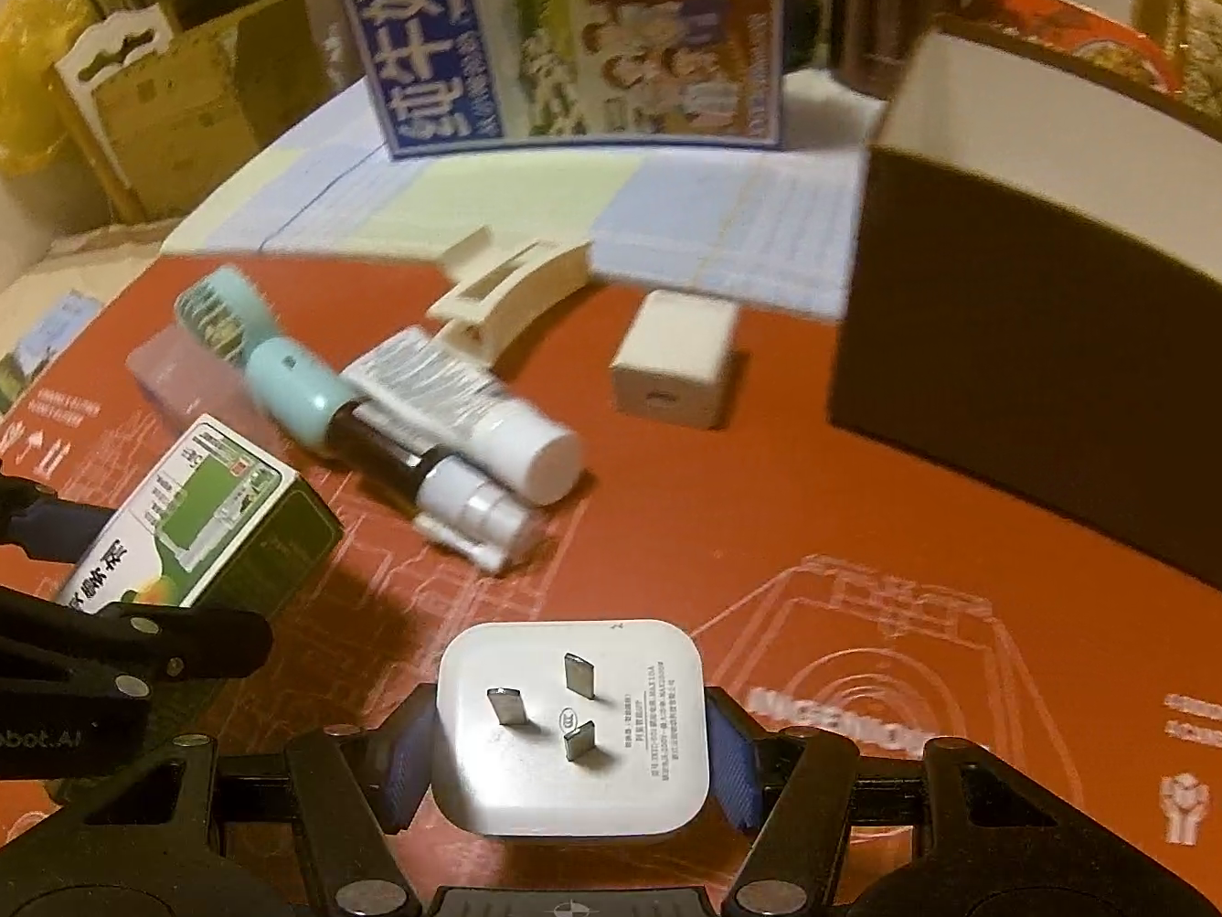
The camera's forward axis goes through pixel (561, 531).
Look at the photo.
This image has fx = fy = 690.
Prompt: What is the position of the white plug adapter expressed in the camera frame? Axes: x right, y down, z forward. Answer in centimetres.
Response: [-1.2, 4.4, 11.8]

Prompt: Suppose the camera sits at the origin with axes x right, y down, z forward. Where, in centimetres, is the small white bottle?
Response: [-6.0, -6.5, 28.4]

